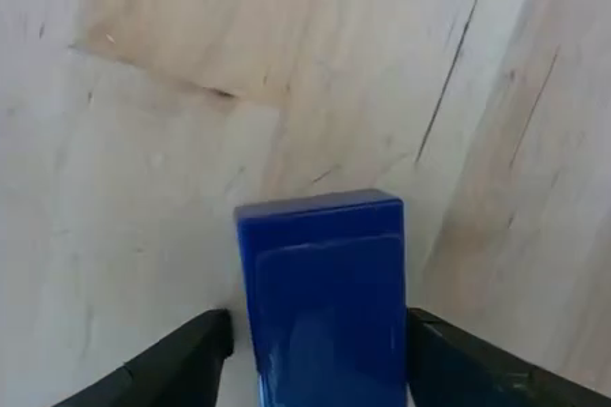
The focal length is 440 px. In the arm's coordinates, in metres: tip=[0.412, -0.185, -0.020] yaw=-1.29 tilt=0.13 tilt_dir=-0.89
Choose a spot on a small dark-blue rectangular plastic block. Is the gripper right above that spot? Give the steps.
Small dark-blue rectangular plastic block: pixel (325, 327)
Going straight down, the gripper lands at: (312, 325)
Error right in the image ≈ -0.003 m
Error up in the image ≈ 0.011 m
Image right, in the arm's axes = (cos(yaw), sin(yaw)) = (cos(-1.29), sin(-1.29)) = (0.277, -0.961)
Image up, in the arm's axes = (-sin(yaw), cos(yaw)) = (0.961, 0.277)
Move = error right · image right + error up · image up = -0.003 · (0.277, -0.961) + 0.011 · (0.961, 0.277) = (0.010, 0.006) m
Goal = tip + move = (0.412, -0.185) + (0.010, 0.006) = (0.422, -0.179) m
Length of the move = √(0.010² + 0.006²) = 0.012 m
Lined up (within 0.02 m)? 0.012 < 0.02, so yes
